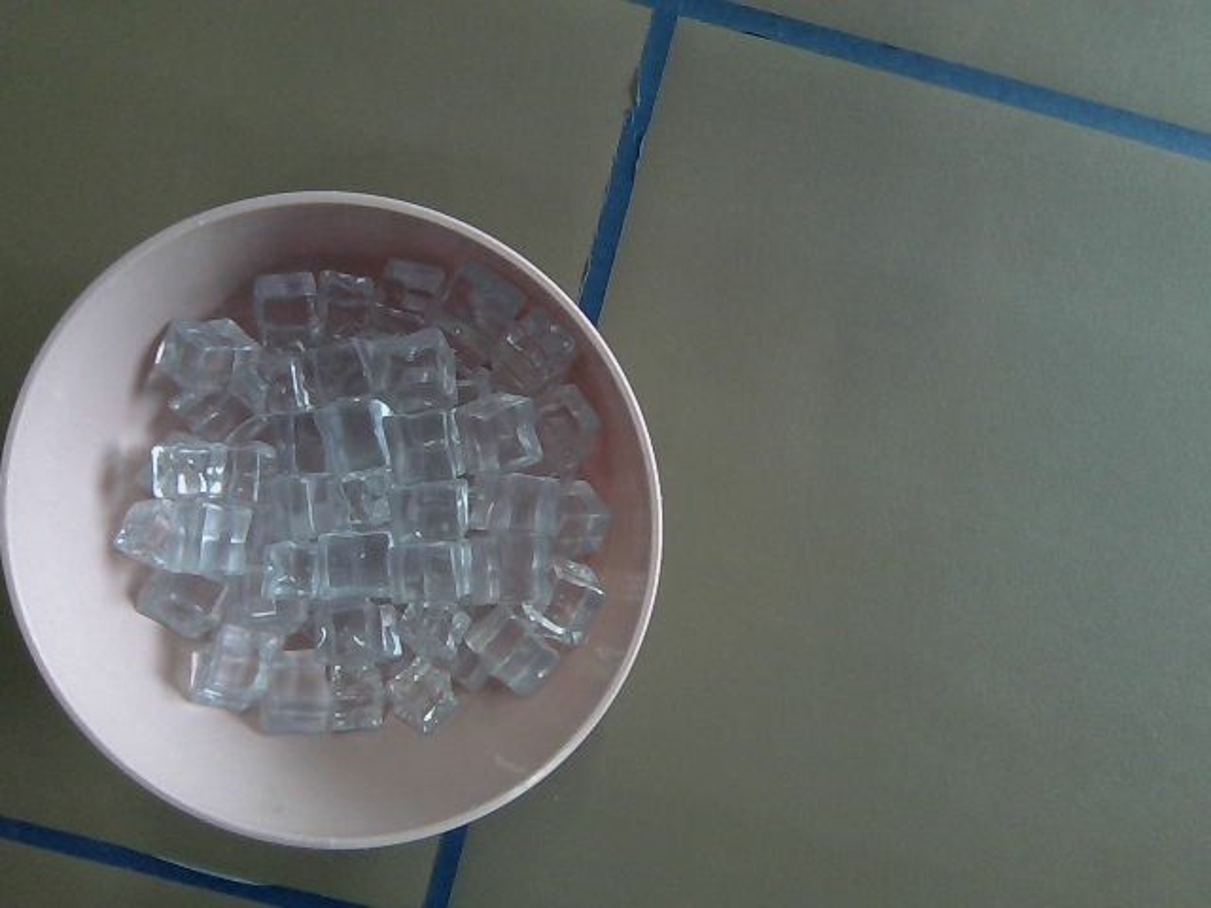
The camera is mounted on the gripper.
### Jaw opening for the ice at (178, 600), in cm? Tell me briefly.
Best guess: 3.1 cm.

### Tell me the distance from the viewpoint to the ice at (178, 600). Report lengths in cm. Answer in a sentence.
It's roughly 30.9 cm from the lens.

